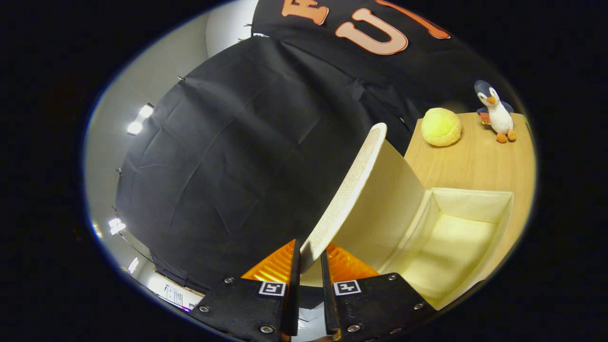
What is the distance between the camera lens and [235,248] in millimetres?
673

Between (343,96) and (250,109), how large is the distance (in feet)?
1.933

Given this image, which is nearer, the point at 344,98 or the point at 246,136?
the point at 246,136

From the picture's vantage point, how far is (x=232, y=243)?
0.669m

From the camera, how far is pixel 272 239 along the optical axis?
743mm

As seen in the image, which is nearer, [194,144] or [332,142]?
[194,144]

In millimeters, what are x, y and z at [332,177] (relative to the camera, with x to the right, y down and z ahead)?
(136, 1, 868)

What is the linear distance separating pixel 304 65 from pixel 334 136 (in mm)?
644

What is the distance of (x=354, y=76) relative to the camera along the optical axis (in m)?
0.799

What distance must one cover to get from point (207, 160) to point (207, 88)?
553mm

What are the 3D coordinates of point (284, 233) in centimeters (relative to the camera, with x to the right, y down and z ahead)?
(-12.5, 33.8, 76.5)

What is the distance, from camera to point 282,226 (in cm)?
76.4

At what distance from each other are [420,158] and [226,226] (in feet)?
3.061

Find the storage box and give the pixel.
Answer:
(456, 247)

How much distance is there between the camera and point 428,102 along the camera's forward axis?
0.627 meters

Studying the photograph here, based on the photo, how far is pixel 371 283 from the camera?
6.0cm

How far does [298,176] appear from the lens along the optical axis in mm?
805
